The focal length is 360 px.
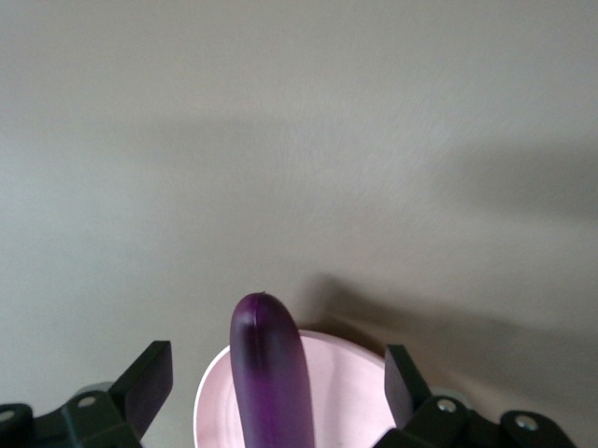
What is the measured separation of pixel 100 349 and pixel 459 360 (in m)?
0.33

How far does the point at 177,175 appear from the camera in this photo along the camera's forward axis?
0.876 ft

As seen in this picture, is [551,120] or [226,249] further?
[226,249]

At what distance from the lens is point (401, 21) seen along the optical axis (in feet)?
0.59

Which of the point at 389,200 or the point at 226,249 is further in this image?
the point at 226,249

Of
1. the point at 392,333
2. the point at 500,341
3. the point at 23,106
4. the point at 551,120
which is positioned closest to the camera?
the point at 551,120

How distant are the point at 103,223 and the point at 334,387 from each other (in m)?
0.24

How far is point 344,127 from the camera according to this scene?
20.0 centimetres

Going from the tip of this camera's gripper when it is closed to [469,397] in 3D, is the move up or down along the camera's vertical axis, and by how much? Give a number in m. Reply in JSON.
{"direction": "down", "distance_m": 0.026}

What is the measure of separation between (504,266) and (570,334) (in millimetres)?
40

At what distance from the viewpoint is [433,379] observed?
195 millimetres

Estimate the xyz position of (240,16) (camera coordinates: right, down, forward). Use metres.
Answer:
(-0.038, -0.131, 0.223)

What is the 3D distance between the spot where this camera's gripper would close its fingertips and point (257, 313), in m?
0.03

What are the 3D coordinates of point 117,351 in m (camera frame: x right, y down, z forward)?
(-0.172, 0.115, 0.335)

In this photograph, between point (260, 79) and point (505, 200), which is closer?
point (505, 200)

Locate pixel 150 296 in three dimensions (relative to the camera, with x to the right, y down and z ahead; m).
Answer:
(-0.126, 0.057, 0.300)

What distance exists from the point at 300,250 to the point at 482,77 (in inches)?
5.19

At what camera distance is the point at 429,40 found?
0.570 ft

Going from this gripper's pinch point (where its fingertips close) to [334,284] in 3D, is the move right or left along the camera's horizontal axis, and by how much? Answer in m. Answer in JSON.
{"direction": "right", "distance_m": 0.030}

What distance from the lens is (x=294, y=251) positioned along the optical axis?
0.23 meters

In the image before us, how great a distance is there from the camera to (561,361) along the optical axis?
0.17 m

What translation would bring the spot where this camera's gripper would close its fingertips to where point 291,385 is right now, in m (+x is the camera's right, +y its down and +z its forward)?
(0.005, 0.014, 0.011)

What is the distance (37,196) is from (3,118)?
0.10 metres

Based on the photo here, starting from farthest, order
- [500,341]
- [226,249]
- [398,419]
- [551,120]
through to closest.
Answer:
[226,249], [500,341], [551,120], [398,419]

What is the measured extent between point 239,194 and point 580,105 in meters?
0.18

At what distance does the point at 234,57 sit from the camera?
22.9 centimetres

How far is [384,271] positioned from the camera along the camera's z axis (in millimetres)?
200
